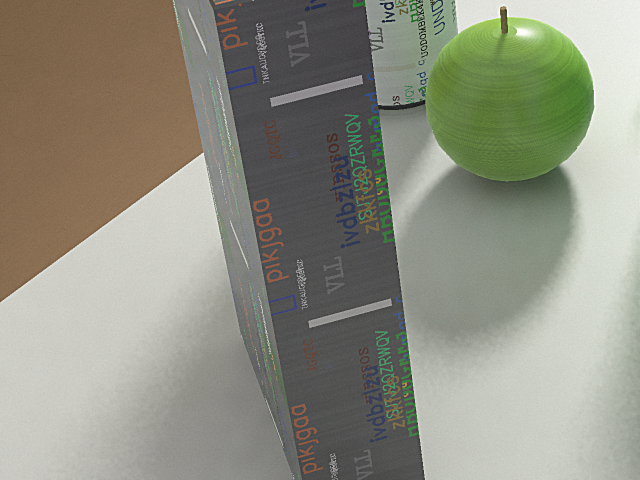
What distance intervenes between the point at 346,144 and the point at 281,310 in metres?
0.054

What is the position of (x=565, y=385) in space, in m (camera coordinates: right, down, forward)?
(0.080, 0.048, 0.542)

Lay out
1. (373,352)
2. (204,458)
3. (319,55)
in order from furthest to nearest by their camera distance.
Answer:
(204,458) > (373,352) > (319,55)

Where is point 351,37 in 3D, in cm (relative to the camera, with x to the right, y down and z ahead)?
(0.8, -5.1, 41.3)

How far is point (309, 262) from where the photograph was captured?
450 millimetres

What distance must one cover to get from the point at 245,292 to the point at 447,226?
0.124 meters

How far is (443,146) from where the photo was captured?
0.624 metres

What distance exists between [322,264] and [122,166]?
1.604 metres

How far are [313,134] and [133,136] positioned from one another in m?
1.678

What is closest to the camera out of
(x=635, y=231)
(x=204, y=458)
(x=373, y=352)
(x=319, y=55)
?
(x=319, y=55)

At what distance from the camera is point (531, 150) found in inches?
23.81

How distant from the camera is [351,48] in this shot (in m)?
0.415

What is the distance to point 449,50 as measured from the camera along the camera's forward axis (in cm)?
61.7

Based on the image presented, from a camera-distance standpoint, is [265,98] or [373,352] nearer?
[265,98]

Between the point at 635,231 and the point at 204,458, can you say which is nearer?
the point at 204,458

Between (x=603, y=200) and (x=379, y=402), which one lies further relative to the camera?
(x=603, y=200)

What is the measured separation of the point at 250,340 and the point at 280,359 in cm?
8.2

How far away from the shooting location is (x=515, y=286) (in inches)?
23.06

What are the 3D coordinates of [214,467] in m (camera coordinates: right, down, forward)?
(-0.034, 0.073, 0.533)

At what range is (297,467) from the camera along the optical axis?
500 millimetres

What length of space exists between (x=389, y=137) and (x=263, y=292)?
0.221 metres

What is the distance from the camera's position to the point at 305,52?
412mm

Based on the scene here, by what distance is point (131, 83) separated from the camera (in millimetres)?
2189
